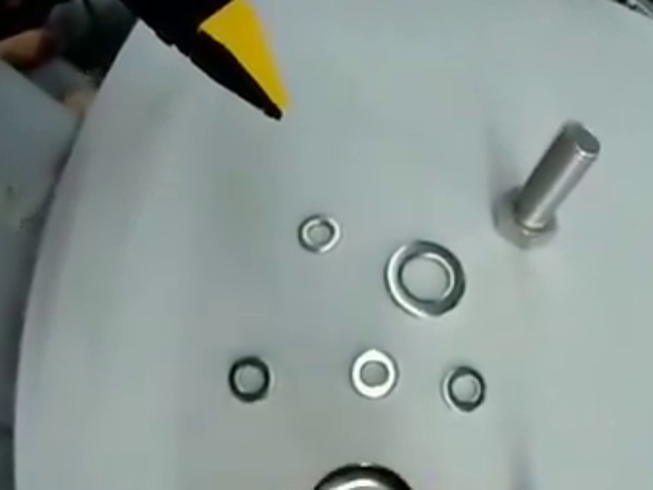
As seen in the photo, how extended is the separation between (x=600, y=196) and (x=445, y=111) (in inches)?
4.06

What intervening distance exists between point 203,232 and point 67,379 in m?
0.095

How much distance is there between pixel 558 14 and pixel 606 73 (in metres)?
0.101

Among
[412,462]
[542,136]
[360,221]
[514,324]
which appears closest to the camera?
[412,462]

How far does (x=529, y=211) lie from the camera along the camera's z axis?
170mm

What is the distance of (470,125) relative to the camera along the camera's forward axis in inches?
8.65

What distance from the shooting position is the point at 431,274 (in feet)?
0.567

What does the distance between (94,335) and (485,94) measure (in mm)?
258

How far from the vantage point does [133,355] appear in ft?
0.517

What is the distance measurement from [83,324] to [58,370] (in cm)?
2.5

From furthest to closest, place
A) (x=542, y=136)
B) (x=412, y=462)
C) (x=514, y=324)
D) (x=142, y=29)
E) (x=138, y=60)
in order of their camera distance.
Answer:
1. (x=142, y=29)
2. (x=138, y=60)
3. (x=542, y=136)
4. (x=514, y=324)
5. (x=412, y=462)

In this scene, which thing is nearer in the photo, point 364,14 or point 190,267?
point 190,267

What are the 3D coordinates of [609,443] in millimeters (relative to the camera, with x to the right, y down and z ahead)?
(127, 82, 133)

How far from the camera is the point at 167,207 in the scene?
194mm

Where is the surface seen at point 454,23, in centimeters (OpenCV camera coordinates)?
(9.8, -18.3, 28.2)

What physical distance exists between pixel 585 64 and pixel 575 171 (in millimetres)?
219

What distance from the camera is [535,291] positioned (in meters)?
0.169

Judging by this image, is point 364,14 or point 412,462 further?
point 364,14

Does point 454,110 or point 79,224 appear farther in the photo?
point 454,110

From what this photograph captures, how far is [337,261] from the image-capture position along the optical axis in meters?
0.176

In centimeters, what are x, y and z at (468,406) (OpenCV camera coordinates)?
(5.6, 6.2, 14.4)

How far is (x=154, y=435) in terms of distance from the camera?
14.1 cm

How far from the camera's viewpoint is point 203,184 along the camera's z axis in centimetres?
20.0
